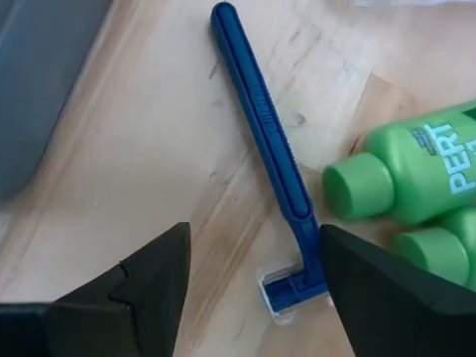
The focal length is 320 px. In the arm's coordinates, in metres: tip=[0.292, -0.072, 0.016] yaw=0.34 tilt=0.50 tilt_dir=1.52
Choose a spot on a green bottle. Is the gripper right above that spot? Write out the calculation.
Green bottle: pixel (440, 159)
Where the gripper would land: (248, 235)
Offset right in the image ≈ 0.057 m
Offset up in the image ≈ 0.026 m
Image right, in the arm's axes = (cos(yaw), sin(yaw)) = (cos(0.34), sin(0.34)) = (0.943, 0.333)
Image up, in the arm's axes = (-sin(yaw), cos(yaw)) = (-0.333, 0.943)
Move = offset right × image right + offset up × image up = 0.057 × (0.943, 0.333) + 0.026 × (-0.333, 0.943) = (0.045, 0.043) m
Target = tip + move = (0.292, -0.072) + (0.045, 0.043) = (0.337, -0.029) m
Length of the move = √(0.045² + 0.043²) = 0.062 m
Lined up (within 0.02 m)? 0.062 ≥ 0.02, so no
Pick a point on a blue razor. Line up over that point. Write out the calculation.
Blue razor: pixel (289, 288)
Where the gripper would land: (248, 235)
Offset right in the image ≈ 0.014 m
Offset up in the image ≈ -0.019 m
Image right, in the arm's axes = (cos(yaw), sin(yaw)) = (cos(0.34), sin(0.34)) = (0.943, 0.333)
Image up, in the arm's axes = (-sin(yaw), cos(yaw)) = (-0.333, 0.943)
Move = offset right × image right + offset up × image up = 0.014 × (0.943, 0.333) + (-0.019) × (-0.333, 0.943) = (0.020, -0.013) m
Target = tip + move = (0.292, -0.072) + (0.020, -0.013) = (0.312, -0.085) m
Length of the move = √(0.020² + (-0.013)²) = 0.024 m
Lined up before moving (within 0.02 m)? 0.024 ≥ 0.02, so no
